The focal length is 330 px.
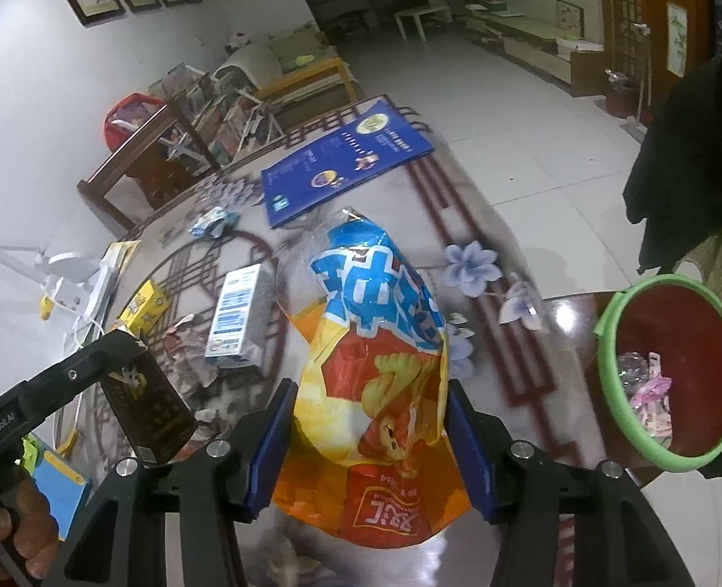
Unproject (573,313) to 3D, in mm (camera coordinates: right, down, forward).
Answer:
(410, 35, 529)

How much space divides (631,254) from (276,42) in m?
3.434

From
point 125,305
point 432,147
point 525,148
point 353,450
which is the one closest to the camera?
point 353,450

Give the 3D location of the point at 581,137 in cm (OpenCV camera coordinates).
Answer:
(123.5, -90.2, 136.7)

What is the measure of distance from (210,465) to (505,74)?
294.4cm

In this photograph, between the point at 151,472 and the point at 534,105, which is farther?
the point at 534,105

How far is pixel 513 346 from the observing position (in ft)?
0.801

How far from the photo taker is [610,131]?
1.324 m

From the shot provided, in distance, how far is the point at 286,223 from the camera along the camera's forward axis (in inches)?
17.20

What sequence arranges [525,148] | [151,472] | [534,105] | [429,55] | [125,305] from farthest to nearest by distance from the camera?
[429,55]
[534,105]
[525,148]
[125,305]
[151,472]

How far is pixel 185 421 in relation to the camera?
0.557 feet

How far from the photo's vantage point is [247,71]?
156.7cm

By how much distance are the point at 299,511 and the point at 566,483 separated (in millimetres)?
87

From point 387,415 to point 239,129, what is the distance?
1.627 m

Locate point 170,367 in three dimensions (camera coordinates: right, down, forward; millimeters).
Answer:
(-255, 96, 371)

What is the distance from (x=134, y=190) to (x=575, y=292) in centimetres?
162.0

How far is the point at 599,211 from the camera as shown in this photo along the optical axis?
1.095 m

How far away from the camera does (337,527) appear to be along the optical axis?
9.2 centimetres

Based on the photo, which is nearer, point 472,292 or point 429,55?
point 472,292

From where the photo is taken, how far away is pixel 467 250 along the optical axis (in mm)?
311

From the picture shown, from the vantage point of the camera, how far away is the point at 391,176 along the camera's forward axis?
41.6 cm

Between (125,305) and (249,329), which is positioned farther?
(125,305)

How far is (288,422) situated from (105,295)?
0.678 metres
